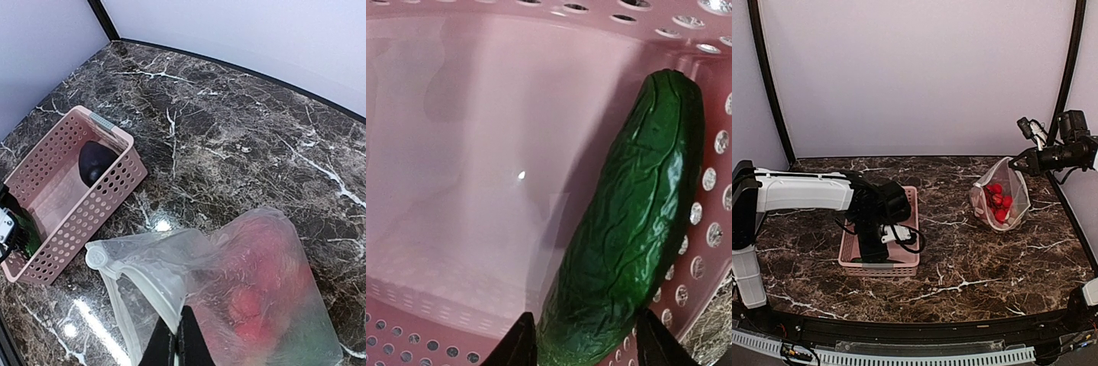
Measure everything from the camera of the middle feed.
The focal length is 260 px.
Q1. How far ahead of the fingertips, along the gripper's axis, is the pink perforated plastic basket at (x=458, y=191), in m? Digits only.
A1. 0.037

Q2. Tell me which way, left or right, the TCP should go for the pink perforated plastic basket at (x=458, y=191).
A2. left

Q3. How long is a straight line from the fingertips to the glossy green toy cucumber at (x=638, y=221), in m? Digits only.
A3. 0.047

